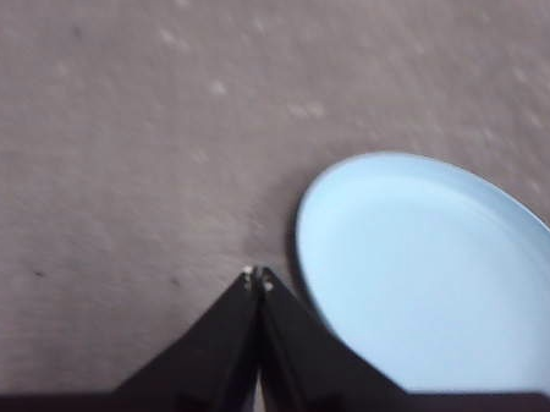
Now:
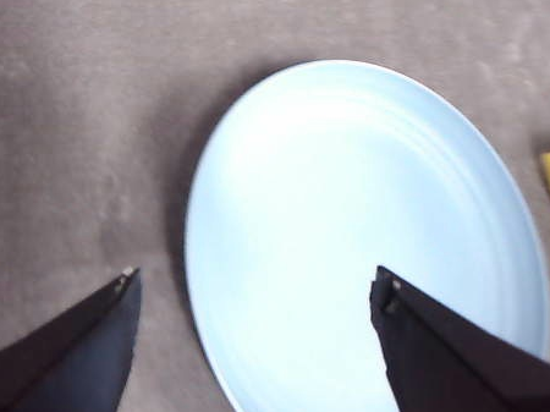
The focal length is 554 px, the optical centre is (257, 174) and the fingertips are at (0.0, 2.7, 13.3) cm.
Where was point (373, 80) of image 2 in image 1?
[423, 168]
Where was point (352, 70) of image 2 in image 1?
[409, 161]
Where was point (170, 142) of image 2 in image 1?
[289, 199]
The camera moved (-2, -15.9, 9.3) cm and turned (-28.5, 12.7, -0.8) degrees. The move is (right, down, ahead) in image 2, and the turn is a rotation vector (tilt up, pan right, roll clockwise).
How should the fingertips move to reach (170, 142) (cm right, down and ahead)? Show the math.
Same point in image 1: (289, 199)
Lens distortion: small
Corrected for the turn = (289, 199) rotated by (28.5, -12.7, 0.8) degrees = (161, -99)
Shift in y = -99 − 142 = -241 px
Pixels from centre = -99 − 174 = -273 px
Depth = (focal length × move down − pixels from centre × move ahead) / shift = (554 × (-15.9) − (-273) × 9.3) / (-241) = (-8808.6 − (-2538.9)) / (-241) = -6269.7 / (-241) = 26.0 cm
Right of the camera = (x − centre x) × depth / focal length = (170 − 257) × 26.0 / 554 = -4.1 cm
Down from the camera = (y − centre y) × depth / focal length = (142 − 174) × 26.0 / 554 = -1.5 cm
From the fingertips = (right, down, depth) − fingertips = (-4.1, -1.5, 26.0) − (0.0, 2.7, 13.3) = (-4.1, -4.2, 12.7) cm
Between the fingers? no
